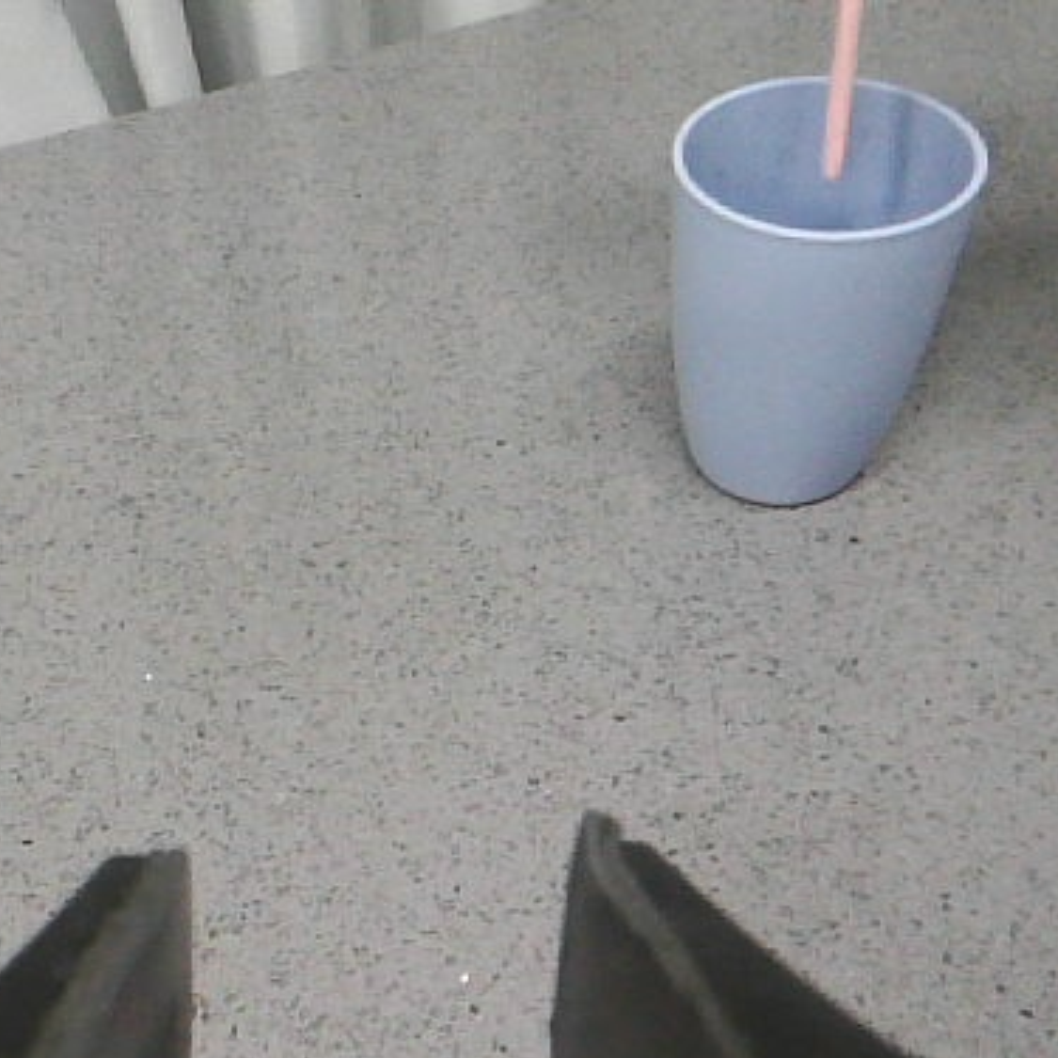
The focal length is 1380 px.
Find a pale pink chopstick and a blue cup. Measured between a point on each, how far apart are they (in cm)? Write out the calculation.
Pale pink chopstick: at (847, 43), depth ≈ 36.5 cm
Blue cup: at (808, 280), depth ≈ 34.8 cm
Difference across the image ≈ 6.8 cm
Depth difference = 36.5 − 34.8 = 1.7 cm
Straight-line distance = √(difference across the image² + depth difference²) = √(6.8² + 1.7²) = 7.0 cm
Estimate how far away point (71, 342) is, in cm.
51.8
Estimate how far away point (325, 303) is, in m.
0.519
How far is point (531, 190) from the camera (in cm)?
55.5
